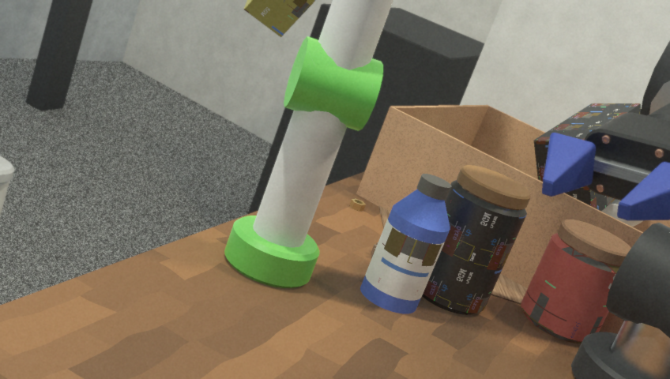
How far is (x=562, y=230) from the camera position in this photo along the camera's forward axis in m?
0.992

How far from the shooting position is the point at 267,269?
2.831ft

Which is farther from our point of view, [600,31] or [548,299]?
[600,31]

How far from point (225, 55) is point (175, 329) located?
3796 mm

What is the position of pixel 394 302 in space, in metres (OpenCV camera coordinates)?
(0.056, 0.107, 0.912)

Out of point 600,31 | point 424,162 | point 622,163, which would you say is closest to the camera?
point 622,163

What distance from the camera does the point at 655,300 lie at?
0.862m

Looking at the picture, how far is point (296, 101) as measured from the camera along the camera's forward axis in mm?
829

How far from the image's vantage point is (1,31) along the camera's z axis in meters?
4.078

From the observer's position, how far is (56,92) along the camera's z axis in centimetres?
372.2

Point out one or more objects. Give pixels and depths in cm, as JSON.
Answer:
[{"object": "jar", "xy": [574, 281], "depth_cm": 97.2}]

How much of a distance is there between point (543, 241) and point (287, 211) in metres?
0.360

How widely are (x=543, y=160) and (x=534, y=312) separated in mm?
217

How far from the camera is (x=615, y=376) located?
87.2cm

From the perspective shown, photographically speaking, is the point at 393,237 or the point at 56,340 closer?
the point at 56,340

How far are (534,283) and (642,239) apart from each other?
0.157 metres

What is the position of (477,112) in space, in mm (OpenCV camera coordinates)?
(207, -112, 1403)

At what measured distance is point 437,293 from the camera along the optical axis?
3.141 feet
